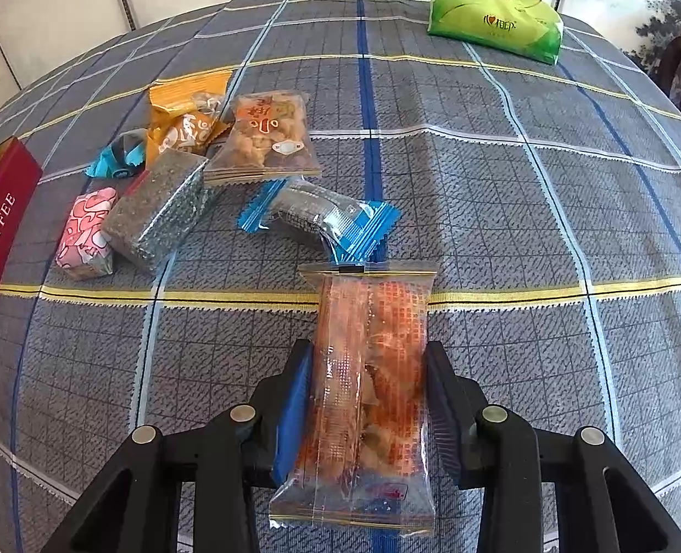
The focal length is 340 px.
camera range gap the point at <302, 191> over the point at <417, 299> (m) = 0.023
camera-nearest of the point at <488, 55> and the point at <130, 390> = point at <130, 390>
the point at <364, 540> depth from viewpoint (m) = 0.096
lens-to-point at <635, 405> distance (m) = 0.104
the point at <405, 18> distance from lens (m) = 0.289
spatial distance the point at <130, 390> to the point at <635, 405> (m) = 0.232
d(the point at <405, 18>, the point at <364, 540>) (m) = 0.431
